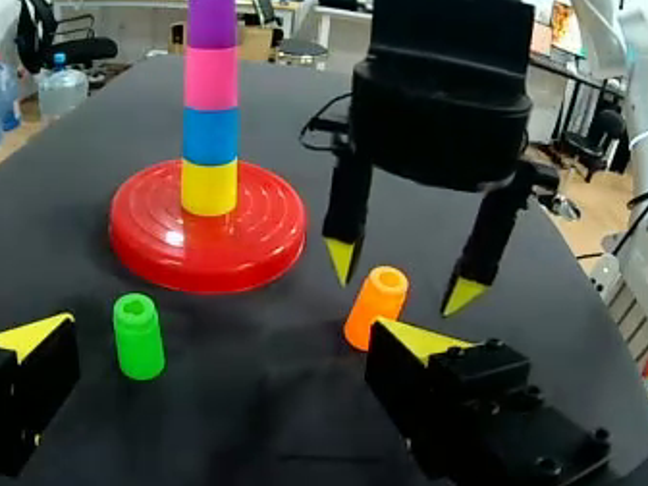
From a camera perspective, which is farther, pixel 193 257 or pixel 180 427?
pixel 193 257

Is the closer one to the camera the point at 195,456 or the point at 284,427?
the point at 195,456

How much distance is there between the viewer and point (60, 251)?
0.287 meters

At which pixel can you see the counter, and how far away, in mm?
(251, 479), 188 mm

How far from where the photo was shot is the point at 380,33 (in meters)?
0.138

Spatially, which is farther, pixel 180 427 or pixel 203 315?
pixel 203 315

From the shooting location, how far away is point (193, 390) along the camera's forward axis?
0.738 ft

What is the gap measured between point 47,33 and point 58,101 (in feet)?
1.932

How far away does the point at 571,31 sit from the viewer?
7.930 ft

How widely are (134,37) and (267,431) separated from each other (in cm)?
304.2

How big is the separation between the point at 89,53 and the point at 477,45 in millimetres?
2620

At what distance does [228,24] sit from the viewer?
0.246 metres

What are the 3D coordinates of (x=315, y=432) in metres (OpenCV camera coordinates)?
(0.000, 0.111, 0.219)

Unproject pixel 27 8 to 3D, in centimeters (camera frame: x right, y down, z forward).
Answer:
(-169.8, -134.3, 160.9)

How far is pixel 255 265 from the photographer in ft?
0.969

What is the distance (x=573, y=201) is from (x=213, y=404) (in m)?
2.871

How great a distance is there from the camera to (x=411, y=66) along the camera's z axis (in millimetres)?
131

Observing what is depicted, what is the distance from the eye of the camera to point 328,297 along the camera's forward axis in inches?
12.33
